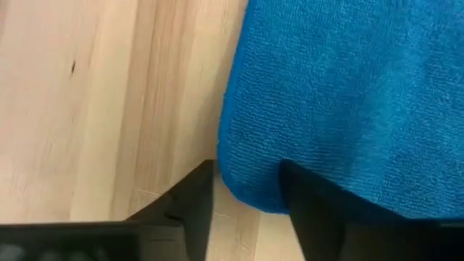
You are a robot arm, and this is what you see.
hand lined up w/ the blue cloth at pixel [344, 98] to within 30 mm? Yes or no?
no

